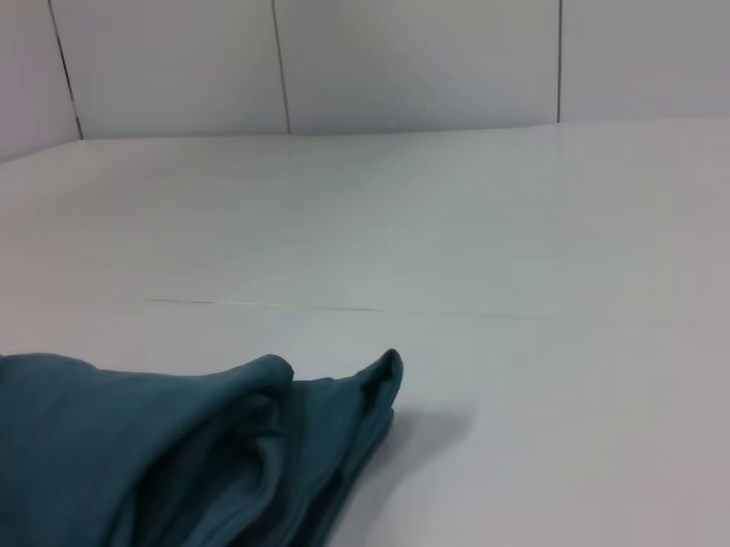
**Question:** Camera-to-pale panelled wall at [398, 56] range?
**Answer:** approx. 95.4 cm

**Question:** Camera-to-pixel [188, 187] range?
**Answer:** approx. 80.1 cm

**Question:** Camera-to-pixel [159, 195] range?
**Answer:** approx. 77.8 cm

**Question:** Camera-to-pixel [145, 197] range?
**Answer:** approx. 77.2 cm

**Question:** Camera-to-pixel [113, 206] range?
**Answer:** approx. 74.6 cm

